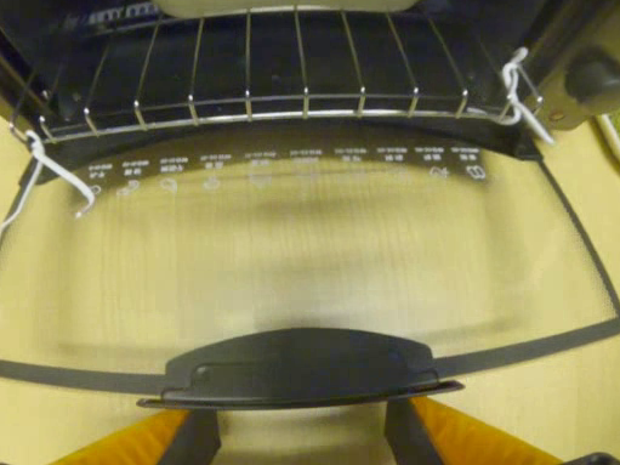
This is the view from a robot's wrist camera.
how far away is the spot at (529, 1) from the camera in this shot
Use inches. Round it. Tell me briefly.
The depth of the spot at (529, 1) is 5 inches.
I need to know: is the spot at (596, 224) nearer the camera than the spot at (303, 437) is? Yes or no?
No.
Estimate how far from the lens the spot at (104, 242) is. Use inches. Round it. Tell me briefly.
The z-distance from the camera to the spot at (104, 242) is 8 inches.
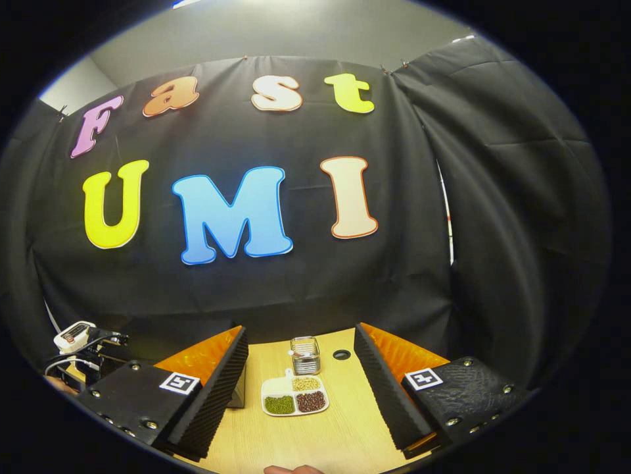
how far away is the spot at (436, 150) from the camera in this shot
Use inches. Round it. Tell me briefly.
The depth of the spot at (436, 150) is 29 inches.
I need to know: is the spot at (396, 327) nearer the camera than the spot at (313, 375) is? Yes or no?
No.
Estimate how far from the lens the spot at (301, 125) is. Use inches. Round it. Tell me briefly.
The z-distance from the camera to the spot at (301, 125) is 26 inches.
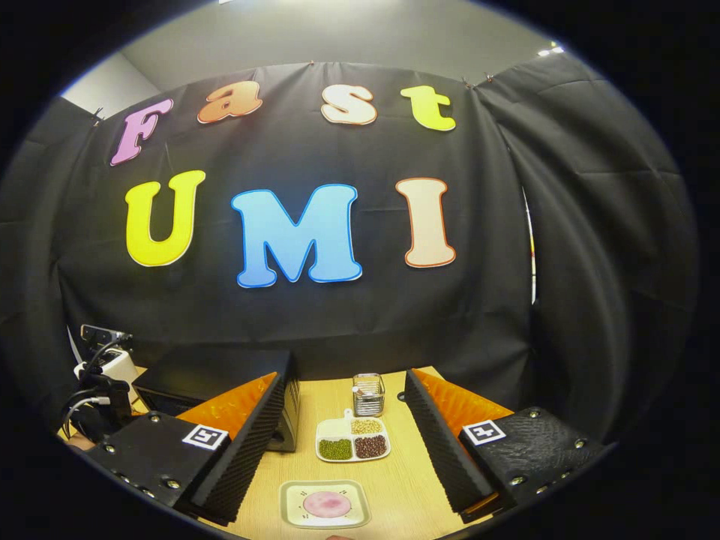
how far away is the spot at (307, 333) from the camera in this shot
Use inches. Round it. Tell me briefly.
The depth of the spot at (307, 333) is 26 inches.
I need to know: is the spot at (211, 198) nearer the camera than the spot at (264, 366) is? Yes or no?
No.
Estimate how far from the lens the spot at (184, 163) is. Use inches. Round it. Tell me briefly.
The z-distance from the camera to the spot at (184, 163) is 21 inches.
